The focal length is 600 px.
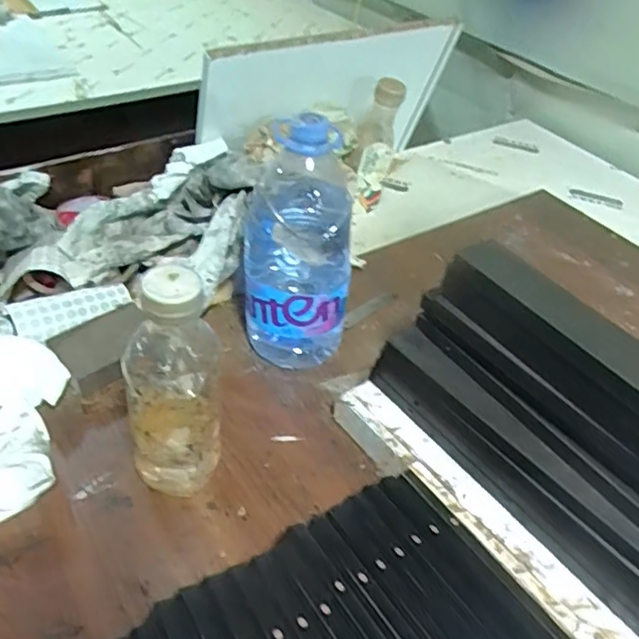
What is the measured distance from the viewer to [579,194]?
0.953 metres

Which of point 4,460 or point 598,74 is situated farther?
point 598,74

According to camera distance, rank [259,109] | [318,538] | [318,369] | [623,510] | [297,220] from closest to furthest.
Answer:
[623,510], [318,538], [297,220], [318,369], [259,109]

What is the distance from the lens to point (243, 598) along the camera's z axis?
409mm

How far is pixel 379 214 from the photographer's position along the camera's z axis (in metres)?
0.875

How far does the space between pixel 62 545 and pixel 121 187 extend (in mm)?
476

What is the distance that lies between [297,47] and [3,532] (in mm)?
561

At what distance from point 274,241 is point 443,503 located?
0.923 ft

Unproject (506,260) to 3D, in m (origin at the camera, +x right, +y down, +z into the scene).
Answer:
(0.130, -0.041, 0.418)

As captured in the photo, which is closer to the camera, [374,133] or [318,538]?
[318,538]

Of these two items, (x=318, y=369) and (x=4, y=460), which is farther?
(x=318, y=369)

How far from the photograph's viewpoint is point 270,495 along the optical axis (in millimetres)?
518

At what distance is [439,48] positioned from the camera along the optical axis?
32.10 inches

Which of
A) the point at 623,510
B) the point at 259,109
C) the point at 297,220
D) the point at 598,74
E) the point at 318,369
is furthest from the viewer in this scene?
the point at 598,74

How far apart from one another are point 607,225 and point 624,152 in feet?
0.721

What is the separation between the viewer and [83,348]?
59.6 centimetres

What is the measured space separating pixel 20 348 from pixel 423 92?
0.639 metres

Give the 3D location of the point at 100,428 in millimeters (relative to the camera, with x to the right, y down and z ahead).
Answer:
(-202, 100, 555)

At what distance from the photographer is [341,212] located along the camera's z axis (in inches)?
20.75

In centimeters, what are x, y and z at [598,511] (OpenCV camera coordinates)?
(18.9, 13.1, 40.8)

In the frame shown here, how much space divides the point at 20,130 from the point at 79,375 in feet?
1.944

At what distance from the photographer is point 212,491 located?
50.8 centimetres

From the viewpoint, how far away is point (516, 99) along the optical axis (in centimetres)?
115.1
